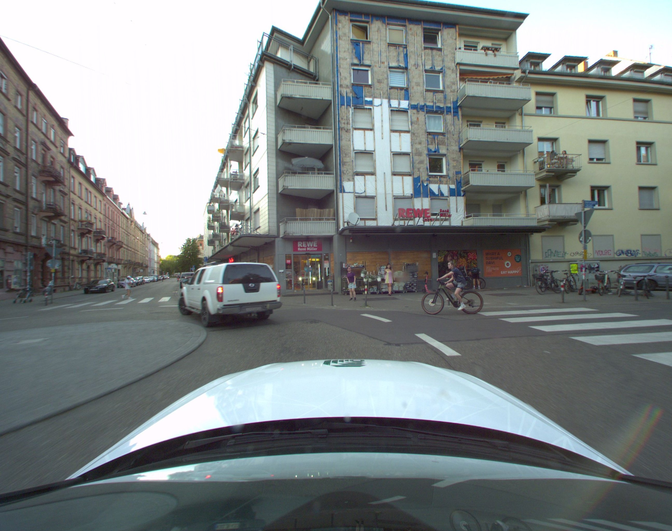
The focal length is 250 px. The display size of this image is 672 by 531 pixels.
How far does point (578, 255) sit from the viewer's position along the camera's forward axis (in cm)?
1717

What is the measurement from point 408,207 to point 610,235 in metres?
14.8

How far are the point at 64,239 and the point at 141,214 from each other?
10698 mm

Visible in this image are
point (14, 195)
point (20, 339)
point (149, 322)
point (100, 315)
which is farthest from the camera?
point (14, 195)

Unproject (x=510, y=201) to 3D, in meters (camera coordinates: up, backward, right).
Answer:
(4.33, -17.64, 11.88)

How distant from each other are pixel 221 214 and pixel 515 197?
32.5 meters

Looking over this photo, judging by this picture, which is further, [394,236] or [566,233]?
[566,233]

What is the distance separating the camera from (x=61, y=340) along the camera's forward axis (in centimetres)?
541

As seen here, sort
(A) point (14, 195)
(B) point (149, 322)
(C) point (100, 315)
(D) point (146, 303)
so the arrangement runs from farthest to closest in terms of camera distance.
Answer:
1. (A) point (14, 195)
2. (D) point (146, 303)
3. (C) point (100, 315)
4. (B) point (149, 322)

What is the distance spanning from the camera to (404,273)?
14.4 metres

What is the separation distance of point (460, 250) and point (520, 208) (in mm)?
5338

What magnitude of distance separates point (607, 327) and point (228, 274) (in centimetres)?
922

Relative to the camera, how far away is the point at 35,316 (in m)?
10.4

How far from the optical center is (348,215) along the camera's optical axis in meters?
14.8

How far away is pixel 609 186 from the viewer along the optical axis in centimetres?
1774

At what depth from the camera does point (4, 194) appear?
1900cm

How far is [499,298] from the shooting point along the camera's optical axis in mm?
10945

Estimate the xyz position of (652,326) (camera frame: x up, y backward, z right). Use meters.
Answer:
(-1.42, -5.76, 7.13)

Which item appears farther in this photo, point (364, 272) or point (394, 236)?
point (394, 236)

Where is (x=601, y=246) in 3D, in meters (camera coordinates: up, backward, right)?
(1.19, -17.44, 18.09)

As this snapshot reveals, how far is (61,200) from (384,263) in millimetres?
37884

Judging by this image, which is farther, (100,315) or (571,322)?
(100,315)

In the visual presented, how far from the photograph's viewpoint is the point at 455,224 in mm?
16038
